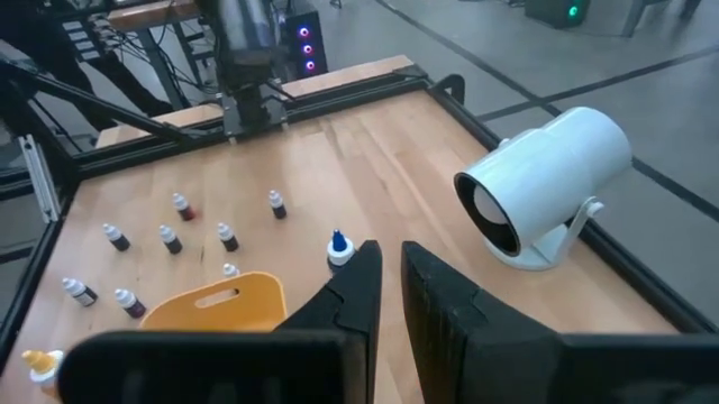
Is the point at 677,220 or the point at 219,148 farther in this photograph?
the point at 677,220

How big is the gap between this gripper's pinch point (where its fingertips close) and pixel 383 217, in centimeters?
42.8

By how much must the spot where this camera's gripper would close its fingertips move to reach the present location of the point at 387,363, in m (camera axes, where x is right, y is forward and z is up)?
(0.020, 0.273, -0.152)

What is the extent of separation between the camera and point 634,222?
1.550 m

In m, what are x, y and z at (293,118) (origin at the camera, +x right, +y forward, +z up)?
(-0.133, 0.755, 0.170)

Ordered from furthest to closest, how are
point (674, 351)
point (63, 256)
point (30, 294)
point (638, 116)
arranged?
point (638, 116)
point (63, 256)
point (30, 294)
point (674, 351)

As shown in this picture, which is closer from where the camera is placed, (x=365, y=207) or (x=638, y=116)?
(x=365, y=207)

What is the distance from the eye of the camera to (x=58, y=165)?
2.183 feet

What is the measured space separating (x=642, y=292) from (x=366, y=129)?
491mm

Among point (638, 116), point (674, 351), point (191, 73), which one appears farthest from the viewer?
point (191, 73)

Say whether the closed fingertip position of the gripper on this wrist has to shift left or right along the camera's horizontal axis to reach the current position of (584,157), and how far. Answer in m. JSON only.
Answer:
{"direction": "right", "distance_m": 0.211}

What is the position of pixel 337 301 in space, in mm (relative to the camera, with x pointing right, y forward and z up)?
(-4, 68, -19)

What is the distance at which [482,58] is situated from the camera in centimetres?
288.2

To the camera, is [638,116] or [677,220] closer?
[677,220]

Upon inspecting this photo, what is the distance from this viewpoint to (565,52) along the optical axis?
2808 mm

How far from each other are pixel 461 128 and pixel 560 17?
3221 mm

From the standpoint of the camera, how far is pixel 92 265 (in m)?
0.531

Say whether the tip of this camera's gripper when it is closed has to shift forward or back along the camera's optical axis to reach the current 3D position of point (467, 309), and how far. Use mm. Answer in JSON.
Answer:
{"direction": "back", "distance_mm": 43}

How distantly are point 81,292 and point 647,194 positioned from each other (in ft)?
6.772

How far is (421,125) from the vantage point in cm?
70.1

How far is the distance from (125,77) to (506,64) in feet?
8.379

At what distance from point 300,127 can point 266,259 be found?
1.100 ft

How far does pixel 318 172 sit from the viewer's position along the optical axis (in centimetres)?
63.0

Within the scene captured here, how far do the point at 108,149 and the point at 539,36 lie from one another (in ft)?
11.050

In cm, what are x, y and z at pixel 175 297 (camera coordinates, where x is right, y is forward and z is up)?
(-18.6, 37.1, -9.9)

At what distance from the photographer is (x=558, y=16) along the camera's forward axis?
3120 mm

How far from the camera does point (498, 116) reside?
2268 millimetres
